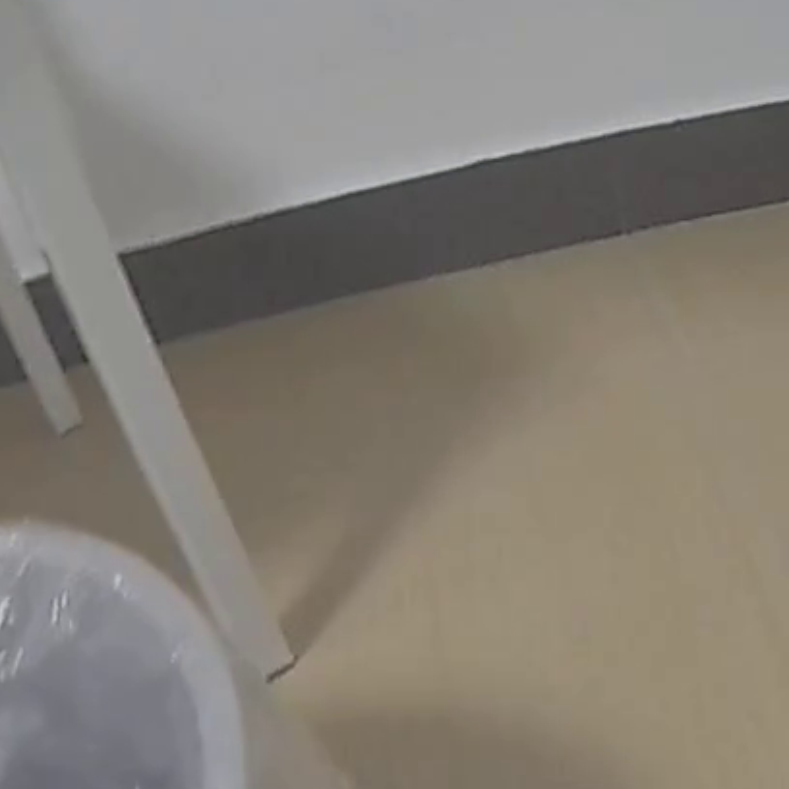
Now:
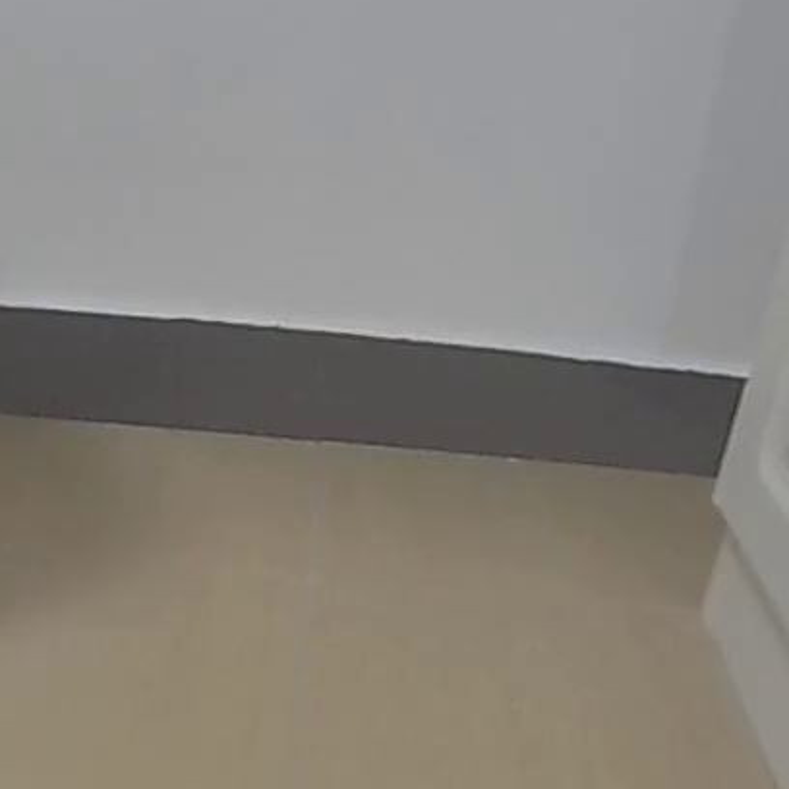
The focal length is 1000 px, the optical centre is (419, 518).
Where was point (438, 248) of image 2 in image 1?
[685, 28]
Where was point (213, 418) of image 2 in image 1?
[524, 242]
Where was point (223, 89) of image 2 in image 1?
out of view
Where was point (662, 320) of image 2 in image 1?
out of view
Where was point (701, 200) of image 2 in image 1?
out of view
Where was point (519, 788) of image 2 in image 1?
out of view
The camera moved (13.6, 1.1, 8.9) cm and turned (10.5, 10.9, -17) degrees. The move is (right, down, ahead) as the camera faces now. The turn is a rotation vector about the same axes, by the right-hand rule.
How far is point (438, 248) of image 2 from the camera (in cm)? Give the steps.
Same point in image 1: (685, 28)
Lens distortion: too large to triangulate
Depth: about 74.2 cm
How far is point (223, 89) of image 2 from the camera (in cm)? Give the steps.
Same point in image 1: out of view, so can't triangulate
Depth: about 67.5 cm
